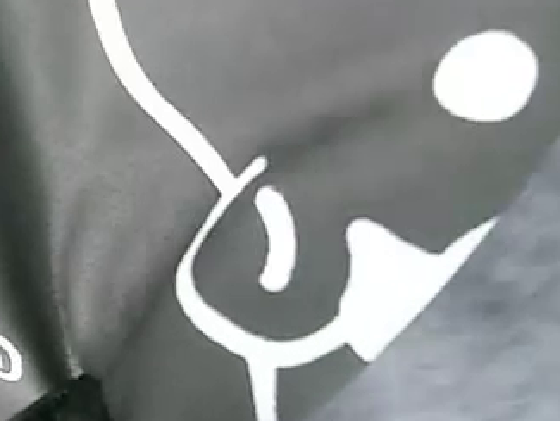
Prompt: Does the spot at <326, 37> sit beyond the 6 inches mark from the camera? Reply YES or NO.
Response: NO.

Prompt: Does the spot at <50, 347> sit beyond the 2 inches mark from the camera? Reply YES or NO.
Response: YES.

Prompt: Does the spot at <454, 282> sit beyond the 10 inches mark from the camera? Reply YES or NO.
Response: NO.

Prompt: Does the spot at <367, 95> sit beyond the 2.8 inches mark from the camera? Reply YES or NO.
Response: YES.

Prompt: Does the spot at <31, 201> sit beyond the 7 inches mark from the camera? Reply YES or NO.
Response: NO.

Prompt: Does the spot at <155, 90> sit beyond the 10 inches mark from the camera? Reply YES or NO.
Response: NO.

